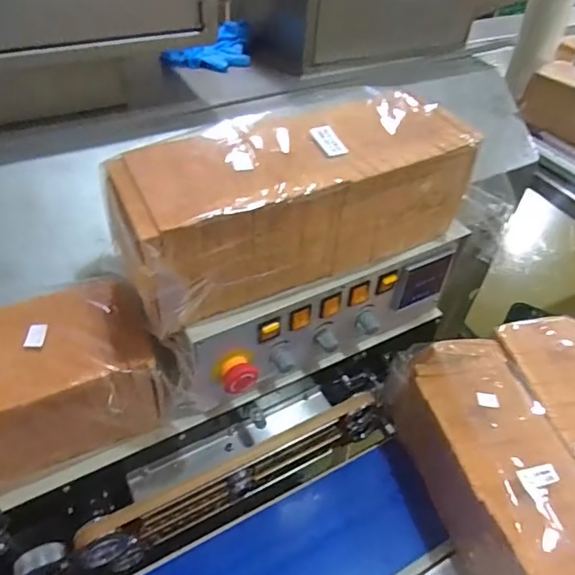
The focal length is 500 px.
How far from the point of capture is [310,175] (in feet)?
1.43

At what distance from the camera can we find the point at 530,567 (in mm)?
462

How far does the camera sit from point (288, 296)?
0.50 m

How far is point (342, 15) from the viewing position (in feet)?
2.36

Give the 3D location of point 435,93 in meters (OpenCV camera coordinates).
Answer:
(0.249, -0.326, 0.843)

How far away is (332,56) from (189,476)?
614mm

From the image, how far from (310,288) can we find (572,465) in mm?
339

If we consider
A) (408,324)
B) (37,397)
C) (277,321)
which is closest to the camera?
(37,397)

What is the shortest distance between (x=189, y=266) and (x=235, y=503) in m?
0.35

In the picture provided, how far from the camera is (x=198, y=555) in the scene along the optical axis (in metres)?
0.58

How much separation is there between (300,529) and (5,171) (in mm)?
526

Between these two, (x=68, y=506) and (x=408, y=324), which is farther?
(x=408, y=324)

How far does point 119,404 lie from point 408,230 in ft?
1.10

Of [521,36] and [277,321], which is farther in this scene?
[521,36]

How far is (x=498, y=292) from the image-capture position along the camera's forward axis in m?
2.55

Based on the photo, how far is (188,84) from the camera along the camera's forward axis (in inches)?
28.35

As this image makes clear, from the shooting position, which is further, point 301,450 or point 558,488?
point 301,450

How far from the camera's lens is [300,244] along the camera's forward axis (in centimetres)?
45.5

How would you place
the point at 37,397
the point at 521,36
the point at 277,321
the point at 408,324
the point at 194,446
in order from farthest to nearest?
the point at 521,36 > the point at 408,324 > the point at 194,446 > the point at 277,321 > the point at 37,397

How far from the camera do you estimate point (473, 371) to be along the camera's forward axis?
606mm

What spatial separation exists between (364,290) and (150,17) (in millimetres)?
860

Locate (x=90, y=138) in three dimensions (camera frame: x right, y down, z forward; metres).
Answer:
(-0.245, -0.186, 0.623)

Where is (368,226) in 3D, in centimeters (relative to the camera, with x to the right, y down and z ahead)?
(8.0, -6.0, 49.1)
